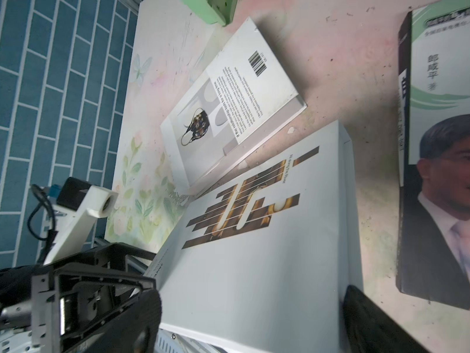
Turn the image a quarter turn counterclockwise. Which of the tilted barred book at (250, 289) or the portrait book at (456, 199) would then be further left? -> the portrait book
If this photo were rotated 90 degrees counterclockwise, would the portrait book at (456, 199) end up above or below the tilted barred book at (250, 289)? -> above
With x increasing rightward, is the step dx from the image centre to the portrait book at (456, 199) positive? -> yes
If you crop this photo a little at a time from the bottom edge, which of the tilted barred book at (250, 289) or the portrait book at (456, 199) gets cut off first? -> the tilted barred book
